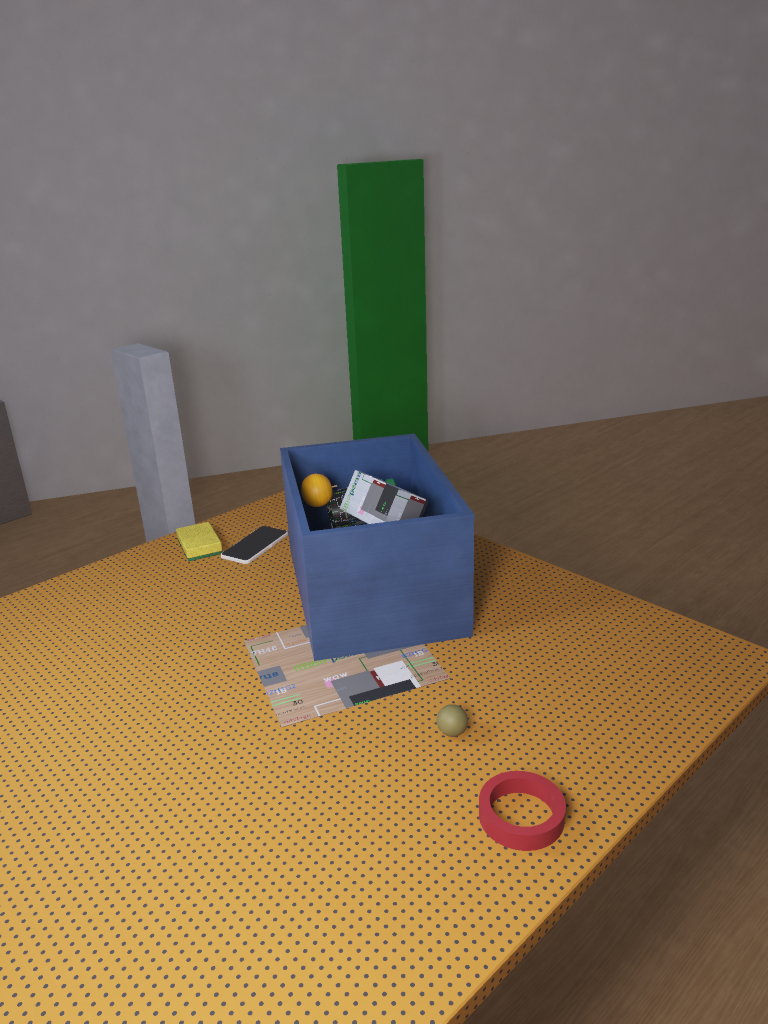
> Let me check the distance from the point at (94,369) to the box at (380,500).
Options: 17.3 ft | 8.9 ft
8.9 ft
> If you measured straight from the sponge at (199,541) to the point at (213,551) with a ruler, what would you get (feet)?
0.1 ft
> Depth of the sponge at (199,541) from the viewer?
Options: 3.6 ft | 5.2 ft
5.2 ft
